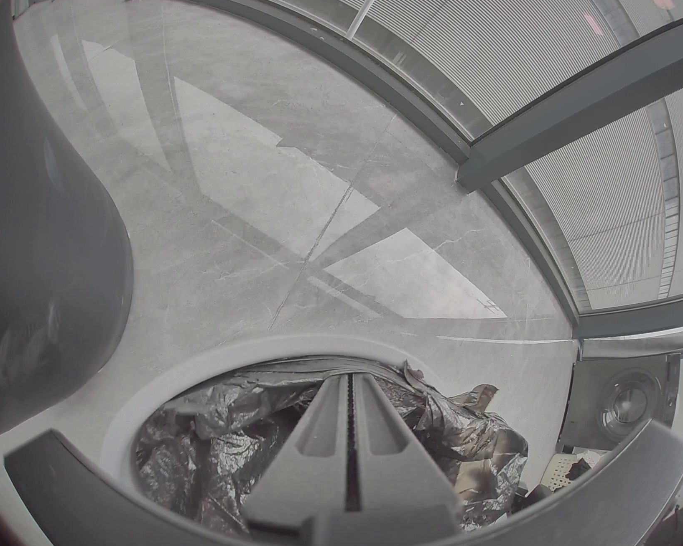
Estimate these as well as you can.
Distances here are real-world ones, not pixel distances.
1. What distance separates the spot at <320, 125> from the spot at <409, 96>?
33 cm
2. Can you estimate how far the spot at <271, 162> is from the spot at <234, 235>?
15 cm
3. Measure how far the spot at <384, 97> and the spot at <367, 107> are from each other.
10 cm
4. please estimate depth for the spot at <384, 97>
51 cm
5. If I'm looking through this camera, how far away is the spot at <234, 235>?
31 cm
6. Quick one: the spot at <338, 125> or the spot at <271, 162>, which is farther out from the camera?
The spot at <338, 125>
